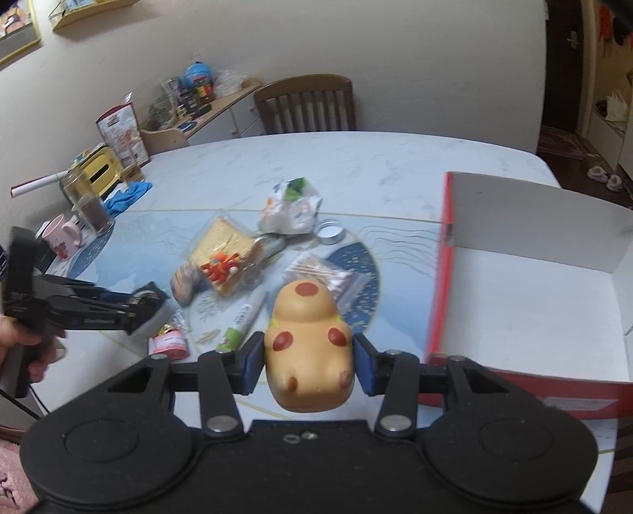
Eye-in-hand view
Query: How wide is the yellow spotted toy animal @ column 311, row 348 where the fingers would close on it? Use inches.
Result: approx. 1.5 in
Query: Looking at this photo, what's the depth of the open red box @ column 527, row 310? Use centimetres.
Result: approx. 25.7 cm
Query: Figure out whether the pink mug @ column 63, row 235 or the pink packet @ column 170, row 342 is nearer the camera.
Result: the pink packet
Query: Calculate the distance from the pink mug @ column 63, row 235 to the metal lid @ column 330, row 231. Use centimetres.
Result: approx. 65.7 cm
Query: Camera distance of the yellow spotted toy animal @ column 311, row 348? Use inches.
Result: approx. 4.7 in
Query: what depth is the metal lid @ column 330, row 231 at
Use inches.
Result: approx. 15.3 in
